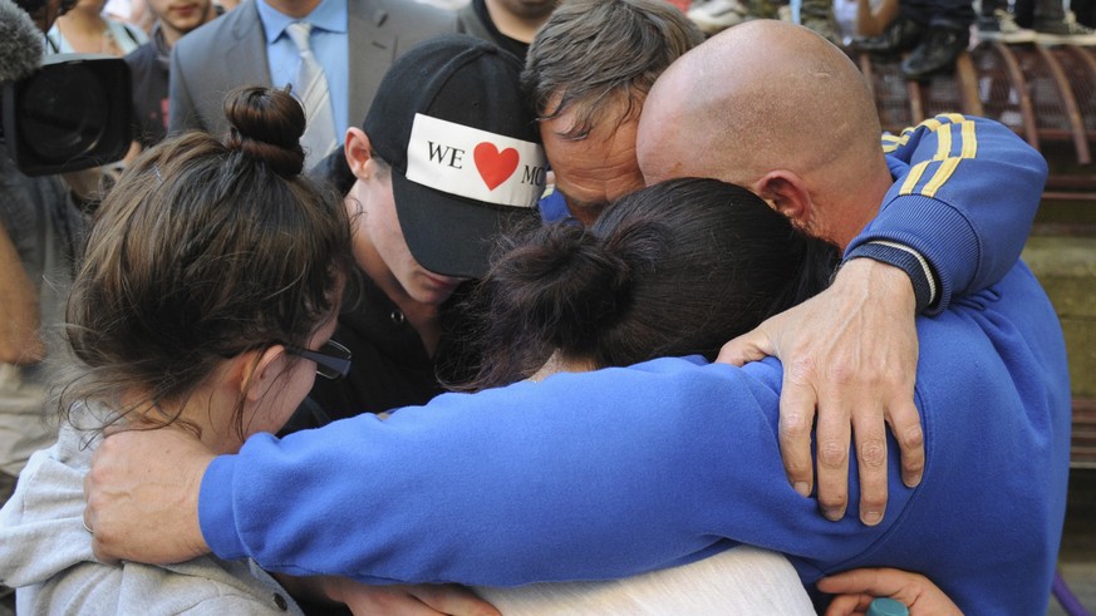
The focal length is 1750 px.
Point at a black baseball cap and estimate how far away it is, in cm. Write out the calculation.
Position in the image: (457, 151)
Endpoints: (447, 38), (467, 276)
Size in the image = √((467 - 447)² + (276 - 38)²) = 239 px
Real size ≈ 21.0 cm
Distance from the camera = focal length · real size / size in the image = 1750 · 21.0 / 239 = 153.8 cm
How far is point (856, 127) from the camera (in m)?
1.412
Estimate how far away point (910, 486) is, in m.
1.120
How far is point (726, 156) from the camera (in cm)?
139.6
